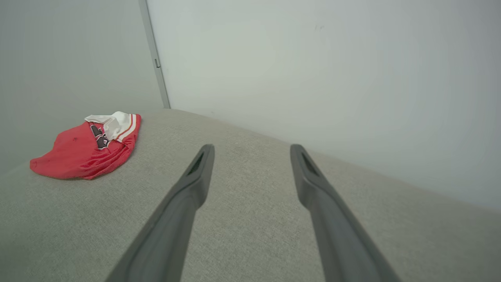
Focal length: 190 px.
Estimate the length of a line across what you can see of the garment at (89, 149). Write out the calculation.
Real span ≈ 23.8 cm
Opposite edges: (47, 176), (141, 118)
Span in pixels = sqrt((141 - 47)^2 + (176 - 118)^2) = 110 px
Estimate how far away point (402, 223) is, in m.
0.268
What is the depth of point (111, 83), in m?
0.685
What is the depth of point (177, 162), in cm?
37.3
